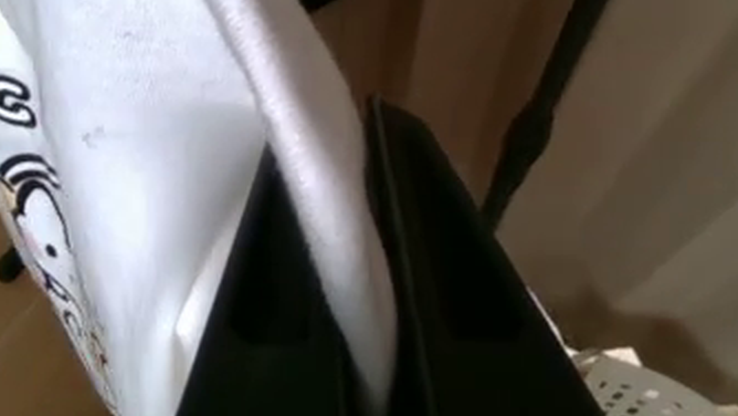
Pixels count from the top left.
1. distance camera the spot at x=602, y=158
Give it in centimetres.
In this image, the depth of the spot at x=602, y=158 is roughly 94.1 cm.
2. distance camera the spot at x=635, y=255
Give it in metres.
Measured from the camera, the spot at x=635, y=255 is 1.045 m away.
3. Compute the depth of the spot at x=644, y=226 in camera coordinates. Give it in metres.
In camera coordinates, the spot at x=644, y=226 has a depth of 0.989 m.
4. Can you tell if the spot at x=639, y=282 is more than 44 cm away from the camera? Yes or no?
yes
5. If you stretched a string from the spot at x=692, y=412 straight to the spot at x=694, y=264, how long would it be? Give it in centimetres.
The spot at x=692, y=412 and the spot at x=694, y=264 sit about 21.7 cm from each other.
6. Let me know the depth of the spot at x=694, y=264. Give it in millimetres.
Relative to the camera, the spot at x=694, y=264 sits at a depth of 983 mm.
